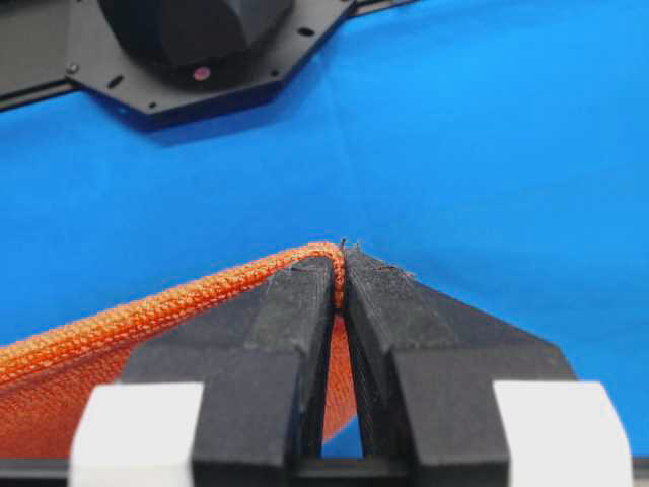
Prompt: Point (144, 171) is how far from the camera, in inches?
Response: 15.1 in

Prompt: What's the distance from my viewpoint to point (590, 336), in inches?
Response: 11.3 in

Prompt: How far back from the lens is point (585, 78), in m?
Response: 0.357 m

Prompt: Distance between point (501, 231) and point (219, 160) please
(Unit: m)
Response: 0.164 m

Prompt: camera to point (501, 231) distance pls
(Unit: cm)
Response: 32.4 cm

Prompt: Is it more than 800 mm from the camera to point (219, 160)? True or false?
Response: false

